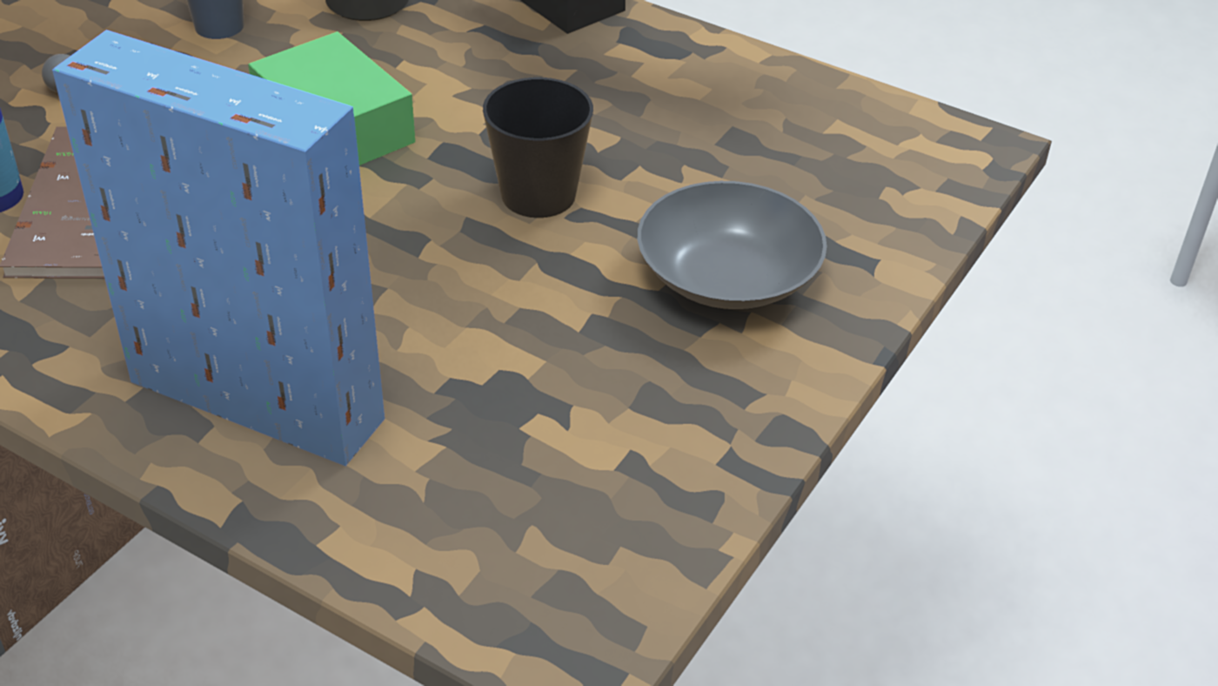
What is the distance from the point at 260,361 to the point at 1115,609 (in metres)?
1.439

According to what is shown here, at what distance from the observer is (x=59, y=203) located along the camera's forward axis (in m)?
1.300

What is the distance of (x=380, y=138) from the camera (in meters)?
1.366

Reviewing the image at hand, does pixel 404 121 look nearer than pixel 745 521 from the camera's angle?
No

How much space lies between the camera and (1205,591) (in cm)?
215.2

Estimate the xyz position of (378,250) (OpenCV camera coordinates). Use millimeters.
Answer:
(-188, -76, 1285)

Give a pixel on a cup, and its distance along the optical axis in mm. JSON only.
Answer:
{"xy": [538, 163], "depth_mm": 1271}

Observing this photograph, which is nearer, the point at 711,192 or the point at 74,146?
the point at 74,146

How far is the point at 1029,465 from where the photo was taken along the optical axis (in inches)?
91.23

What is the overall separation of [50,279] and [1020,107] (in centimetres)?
217.6

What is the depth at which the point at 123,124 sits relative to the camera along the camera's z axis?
3.227 ft

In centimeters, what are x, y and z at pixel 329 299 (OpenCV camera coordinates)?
(-17.9, -2.8, 100.9)

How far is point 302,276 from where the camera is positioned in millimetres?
998

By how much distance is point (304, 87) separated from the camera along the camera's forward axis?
1362 mm

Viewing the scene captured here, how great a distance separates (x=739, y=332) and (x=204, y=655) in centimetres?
110.1

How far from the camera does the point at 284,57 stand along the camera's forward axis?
1395 millimetres

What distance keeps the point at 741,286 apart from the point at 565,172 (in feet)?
0.569

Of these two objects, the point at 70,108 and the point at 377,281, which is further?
the point at 377,281
